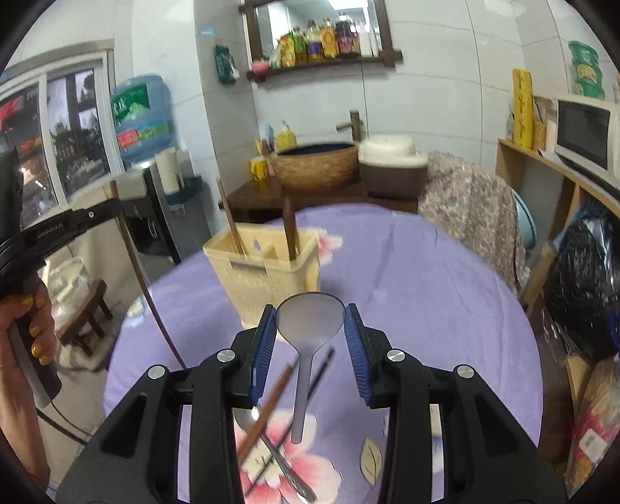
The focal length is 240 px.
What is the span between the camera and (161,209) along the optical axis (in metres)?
0.84

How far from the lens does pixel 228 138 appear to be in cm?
97.5

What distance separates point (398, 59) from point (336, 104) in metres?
0.40

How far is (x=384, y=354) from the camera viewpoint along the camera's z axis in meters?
0.08

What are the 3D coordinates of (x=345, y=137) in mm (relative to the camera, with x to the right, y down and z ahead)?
(177, -570, 1098)

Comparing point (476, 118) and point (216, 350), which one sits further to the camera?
point (476, 118)

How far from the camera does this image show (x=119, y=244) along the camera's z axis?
0.92 metres

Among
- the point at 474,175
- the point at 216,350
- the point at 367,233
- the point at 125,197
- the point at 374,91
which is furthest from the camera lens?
the point at 374,91

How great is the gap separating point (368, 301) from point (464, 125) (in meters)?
1.06

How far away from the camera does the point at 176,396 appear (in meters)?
0.06

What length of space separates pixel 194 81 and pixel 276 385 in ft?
3.59

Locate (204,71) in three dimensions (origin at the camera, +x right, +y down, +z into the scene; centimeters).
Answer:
(-44.9, -75.3, 71.9)

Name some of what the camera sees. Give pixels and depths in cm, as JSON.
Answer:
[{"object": "cream holder", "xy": [268, 271], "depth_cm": 26.2}, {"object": "translucent spoon", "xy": [306, 348], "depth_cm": 11.7}]

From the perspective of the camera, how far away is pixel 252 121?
44.31 inches

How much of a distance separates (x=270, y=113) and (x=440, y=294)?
1200mm

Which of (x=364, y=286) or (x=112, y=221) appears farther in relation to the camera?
(x=112, y=221)

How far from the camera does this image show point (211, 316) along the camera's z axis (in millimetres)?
400

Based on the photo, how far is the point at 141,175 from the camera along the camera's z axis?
71.7 cm
